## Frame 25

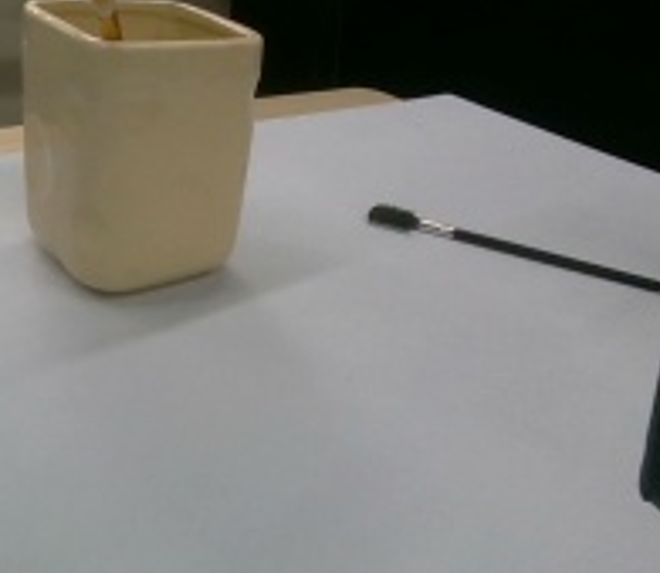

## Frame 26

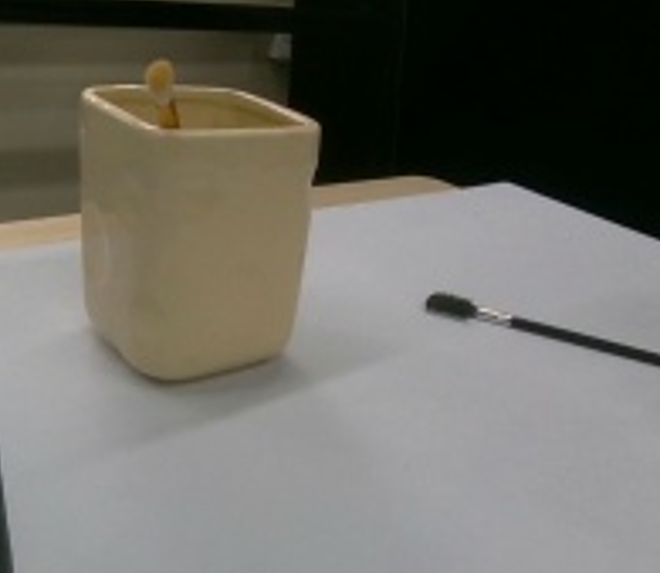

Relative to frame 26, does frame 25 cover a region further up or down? down
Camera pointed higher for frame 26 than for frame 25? yes
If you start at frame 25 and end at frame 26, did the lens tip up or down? up
